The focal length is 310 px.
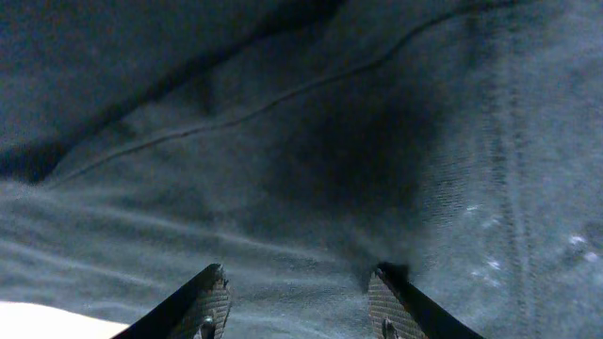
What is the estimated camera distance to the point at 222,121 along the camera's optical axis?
9.0 cm

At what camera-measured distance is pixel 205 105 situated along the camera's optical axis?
89 mm

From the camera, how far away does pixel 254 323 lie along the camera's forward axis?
136mm

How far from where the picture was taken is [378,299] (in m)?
0.09

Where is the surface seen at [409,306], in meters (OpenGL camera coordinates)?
(0.025, -0.031, -0.068)

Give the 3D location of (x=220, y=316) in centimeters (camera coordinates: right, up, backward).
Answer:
(-2.4, -4.5, -9.2)

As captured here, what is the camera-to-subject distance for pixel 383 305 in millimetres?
86

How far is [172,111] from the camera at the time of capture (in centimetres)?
9.4

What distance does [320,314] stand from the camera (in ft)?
0.40

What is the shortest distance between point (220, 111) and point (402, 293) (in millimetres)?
68

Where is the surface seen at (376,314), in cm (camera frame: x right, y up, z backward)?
(2.4, -4.6, -9.5)

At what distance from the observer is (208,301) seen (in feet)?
0.27

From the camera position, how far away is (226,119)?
0.09 meters
